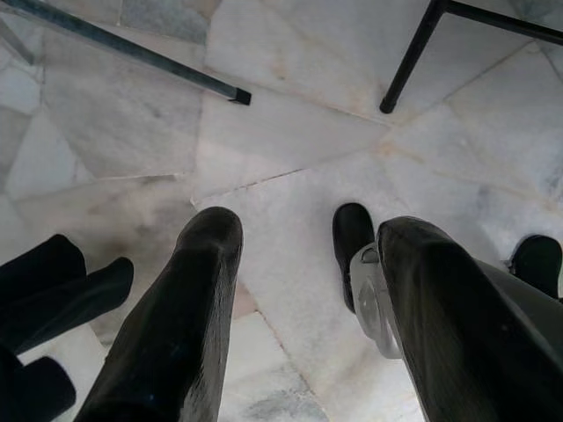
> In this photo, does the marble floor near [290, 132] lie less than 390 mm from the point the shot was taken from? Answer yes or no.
no
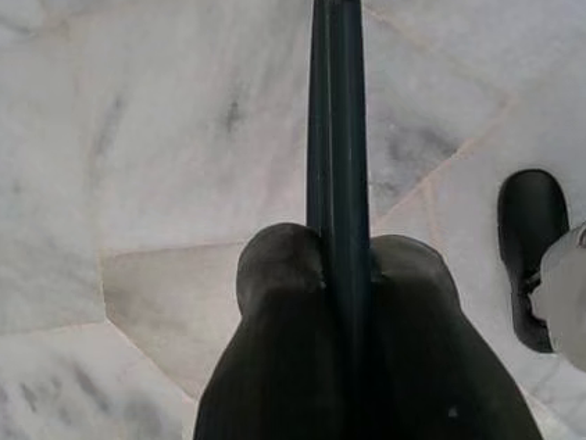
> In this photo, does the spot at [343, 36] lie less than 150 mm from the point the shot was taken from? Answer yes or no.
yes
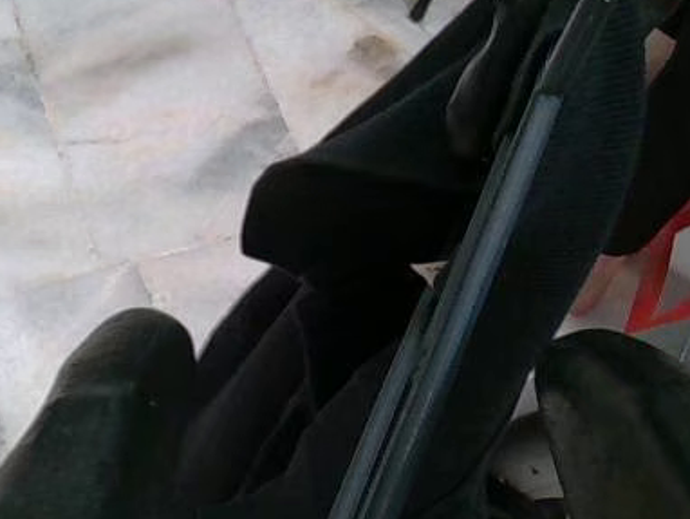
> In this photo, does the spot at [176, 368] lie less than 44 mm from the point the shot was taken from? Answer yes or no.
no
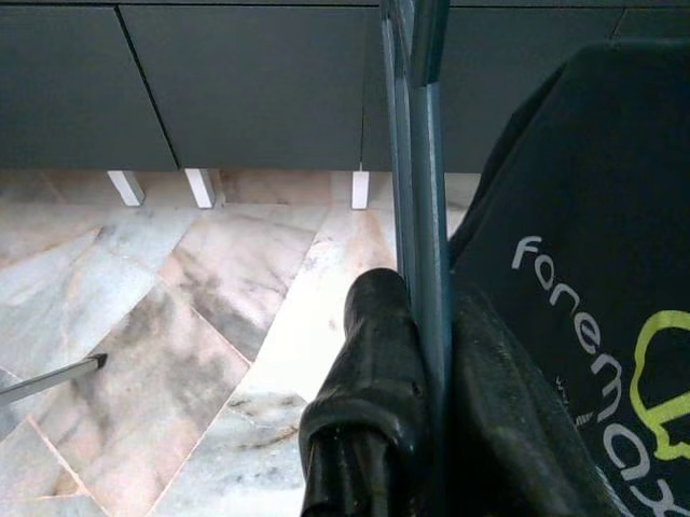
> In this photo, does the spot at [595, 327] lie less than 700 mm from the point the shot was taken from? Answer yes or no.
yes
